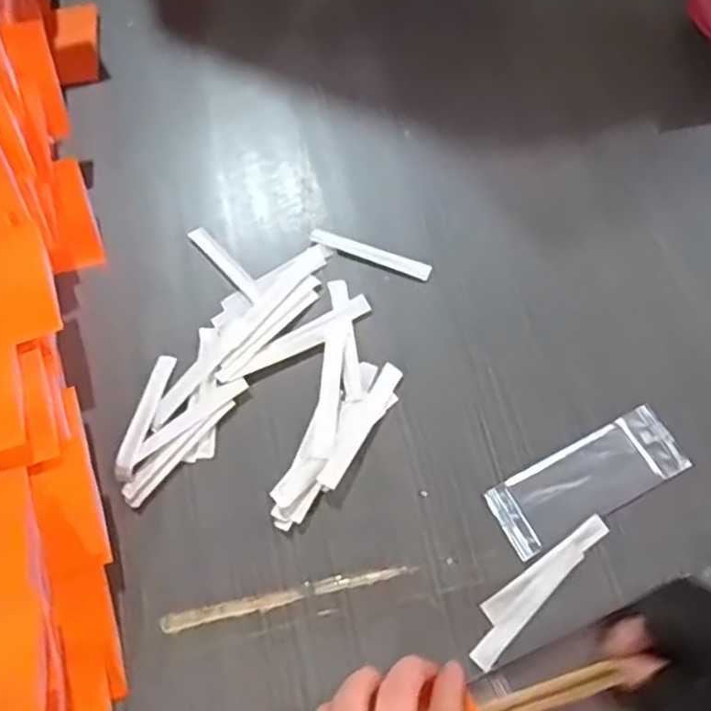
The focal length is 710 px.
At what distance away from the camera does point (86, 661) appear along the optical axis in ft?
1.370

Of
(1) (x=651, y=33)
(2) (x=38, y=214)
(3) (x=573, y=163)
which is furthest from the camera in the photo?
(1) (x=651, y=33)

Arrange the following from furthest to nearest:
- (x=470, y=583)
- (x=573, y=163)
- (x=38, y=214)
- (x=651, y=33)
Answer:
(x=651, y=33), (x=573, y=163), (x=38, y=214), (x=470, y=583)

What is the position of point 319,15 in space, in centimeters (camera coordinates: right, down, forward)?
(-3.1, -29.0, 60.6)

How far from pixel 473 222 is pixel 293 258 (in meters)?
0.134

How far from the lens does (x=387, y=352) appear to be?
1.599 ft

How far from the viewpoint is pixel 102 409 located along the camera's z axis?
483 millimetres

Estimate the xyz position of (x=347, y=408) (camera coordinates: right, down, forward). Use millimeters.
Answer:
(-5, 35, 471)

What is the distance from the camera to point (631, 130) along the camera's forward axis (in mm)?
553

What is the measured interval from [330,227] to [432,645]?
29.6 centimetres

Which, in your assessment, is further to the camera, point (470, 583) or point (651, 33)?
point (651, 33)

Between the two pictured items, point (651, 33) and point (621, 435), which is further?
point (651, 33)

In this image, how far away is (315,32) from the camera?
599 mm

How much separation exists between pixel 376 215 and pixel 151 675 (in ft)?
1.119

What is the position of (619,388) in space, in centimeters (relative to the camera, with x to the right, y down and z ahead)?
(17.5, 2.2, 46.8)

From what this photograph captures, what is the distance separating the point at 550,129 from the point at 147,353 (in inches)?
13.90

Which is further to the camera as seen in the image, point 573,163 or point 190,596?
point 573,163

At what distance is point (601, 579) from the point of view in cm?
42.7

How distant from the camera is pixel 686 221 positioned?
514 mm

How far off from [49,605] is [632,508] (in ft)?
1.168

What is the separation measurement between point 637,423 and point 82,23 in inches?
21.79

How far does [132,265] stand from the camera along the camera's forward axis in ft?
1.725

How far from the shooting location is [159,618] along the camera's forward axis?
433mm
